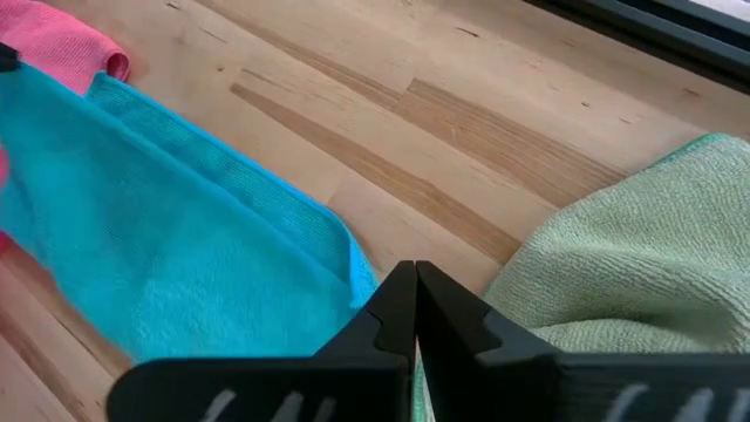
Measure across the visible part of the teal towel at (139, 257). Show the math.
True span ≈ 16.5 cm
Edge pixels: (96, 326), (214, 139)
Span in pixels = sqrt((214 - 96)^2 + (326 - 139)^2) = 221 px
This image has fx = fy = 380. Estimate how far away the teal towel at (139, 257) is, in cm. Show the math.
Depth = focal length * true span / span in pixels = 380 * 16.5 / 221 = 28.4 cm
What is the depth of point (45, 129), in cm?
29.9
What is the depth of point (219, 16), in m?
0.285
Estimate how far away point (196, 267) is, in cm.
26.7
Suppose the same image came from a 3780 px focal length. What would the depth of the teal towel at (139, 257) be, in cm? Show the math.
Depth = focal length * true span / span in pixels = 3780 * 16.5 / 221 = 282.2 cm
